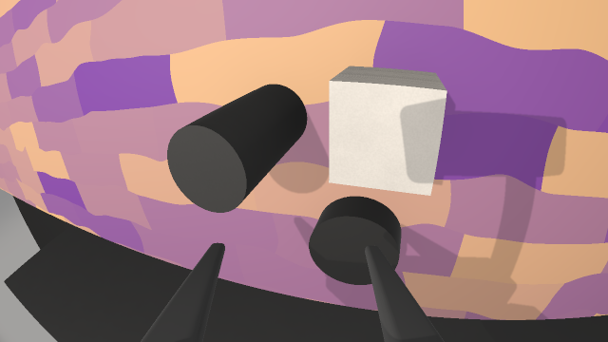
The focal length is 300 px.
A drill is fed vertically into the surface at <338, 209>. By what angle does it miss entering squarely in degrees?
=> 90
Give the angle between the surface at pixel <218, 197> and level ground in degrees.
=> 0
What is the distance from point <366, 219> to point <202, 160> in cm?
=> 8.9
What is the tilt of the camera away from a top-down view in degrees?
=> 33
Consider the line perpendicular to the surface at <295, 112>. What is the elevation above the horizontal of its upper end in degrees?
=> 0
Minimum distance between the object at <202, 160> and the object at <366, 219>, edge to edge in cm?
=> 4.2
